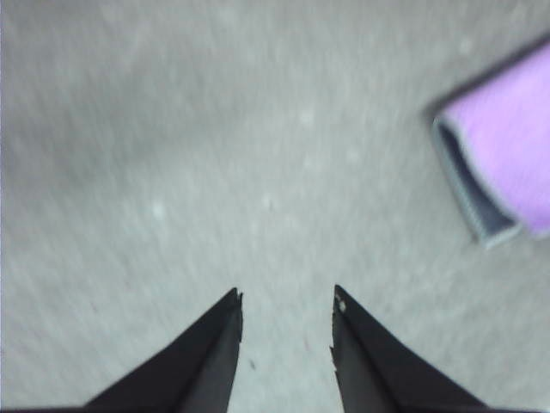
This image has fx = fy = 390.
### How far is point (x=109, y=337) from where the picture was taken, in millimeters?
291 mm

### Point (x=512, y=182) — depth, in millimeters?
279 mm

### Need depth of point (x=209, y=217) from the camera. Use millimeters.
287 mm

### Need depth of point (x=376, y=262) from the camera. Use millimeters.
302 mm

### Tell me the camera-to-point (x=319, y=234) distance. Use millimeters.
296 mm

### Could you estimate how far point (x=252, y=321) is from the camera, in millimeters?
299 mm

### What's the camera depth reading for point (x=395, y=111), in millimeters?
290 mm

